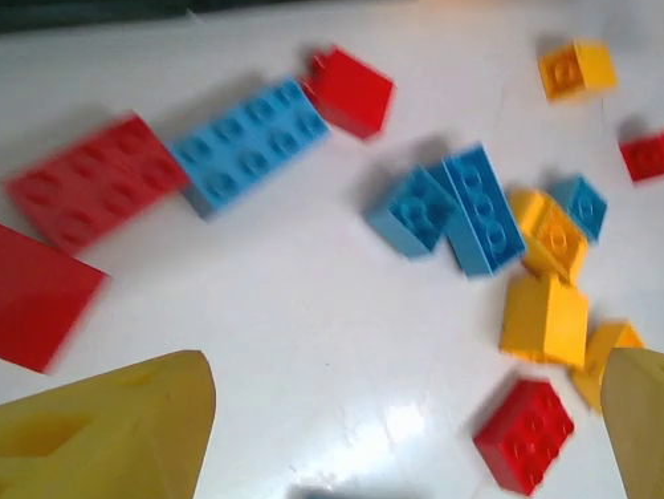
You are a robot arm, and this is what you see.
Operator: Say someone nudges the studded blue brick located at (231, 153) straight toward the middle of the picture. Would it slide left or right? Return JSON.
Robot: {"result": "right"}
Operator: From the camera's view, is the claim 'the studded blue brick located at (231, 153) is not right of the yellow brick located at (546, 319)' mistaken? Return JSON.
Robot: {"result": "no"}
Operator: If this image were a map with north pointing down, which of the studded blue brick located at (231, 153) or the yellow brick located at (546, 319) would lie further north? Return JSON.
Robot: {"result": "the yellow brick"}
